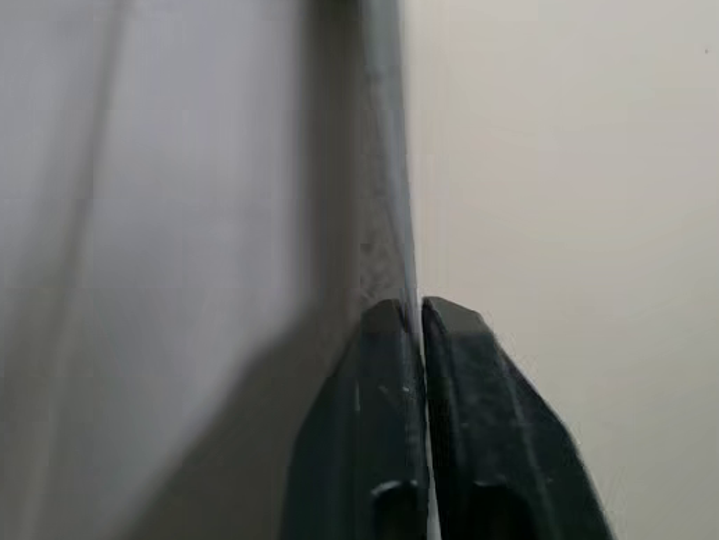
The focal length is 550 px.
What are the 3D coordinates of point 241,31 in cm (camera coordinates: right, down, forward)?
(-3.2, -6.4, 14.7)

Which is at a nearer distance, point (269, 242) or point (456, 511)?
point (456, 511)

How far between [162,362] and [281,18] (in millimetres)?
97

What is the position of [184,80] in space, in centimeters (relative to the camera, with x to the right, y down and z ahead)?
(-4.5, -4.9, 14.0)

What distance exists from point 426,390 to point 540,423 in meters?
0.017

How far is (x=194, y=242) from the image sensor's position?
0.119 meters

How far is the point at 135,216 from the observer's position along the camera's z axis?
0.123 meters

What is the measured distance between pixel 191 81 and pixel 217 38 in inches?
0.62

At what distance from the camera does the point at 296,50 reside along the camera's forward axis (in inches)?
5.63

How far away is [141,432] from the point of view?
0.316 ft

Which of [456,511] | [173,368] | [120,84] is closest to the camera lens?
[456,511]

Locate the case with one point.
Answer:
(125,210)

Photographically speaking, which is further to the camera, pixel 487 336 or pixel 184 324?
pixel 184 324

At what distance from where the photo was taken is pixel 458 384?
0.068 metres

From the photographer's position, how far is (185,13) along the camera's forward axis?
0.149m

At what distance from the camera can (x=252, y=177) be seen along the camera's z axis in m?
0.127

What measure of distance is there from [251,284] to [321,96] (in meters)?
0.053

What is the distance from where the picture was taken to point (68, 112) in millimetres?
136
